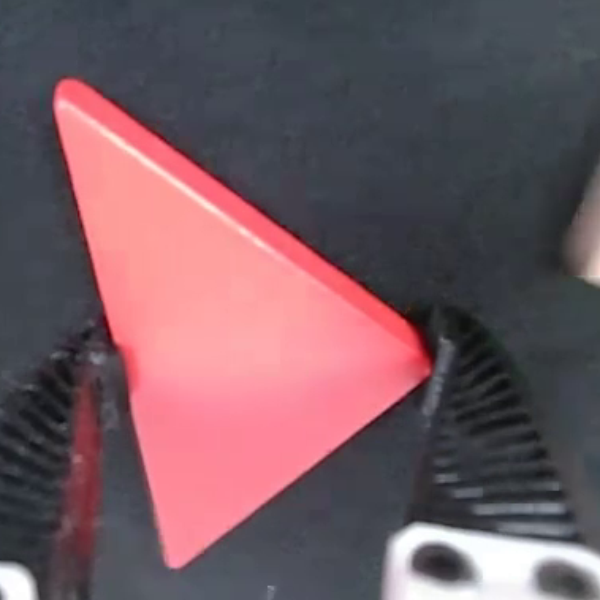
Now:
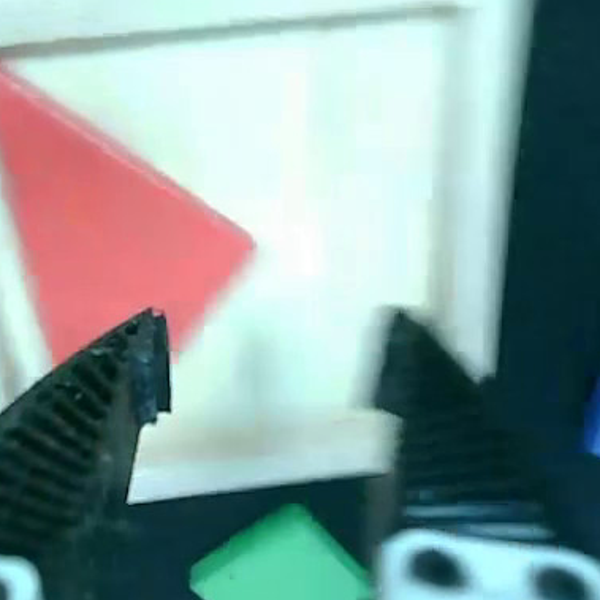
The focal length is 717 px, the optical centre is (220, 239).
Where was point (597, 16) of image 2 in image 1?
out of view
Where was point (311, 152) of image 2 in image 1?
out of view
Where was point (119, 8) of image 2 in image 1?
out of view
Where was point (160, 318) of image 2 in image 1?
moved
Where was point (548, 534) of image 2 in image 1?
on the gripper
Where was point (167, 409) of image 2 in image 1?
moved
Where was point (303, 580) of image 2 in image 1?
out of view
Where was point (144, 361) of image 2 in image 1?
on the gripper
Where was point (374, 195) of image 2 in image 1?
out of view
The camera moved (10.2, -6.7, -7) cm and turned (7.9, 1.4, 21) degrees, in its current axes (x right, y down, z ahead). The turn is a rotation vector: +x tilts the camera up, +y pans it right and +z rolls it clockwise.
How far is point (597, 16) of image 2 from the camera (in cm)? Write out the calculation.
Match in image 1: out of view, so can't triangulate
Depth by eye: about 15.1 cm
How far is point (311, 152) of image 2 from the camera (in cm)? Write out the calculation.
Match in image 1: out of view, so can't triangulate
Depth by eye: about 15.5 cm
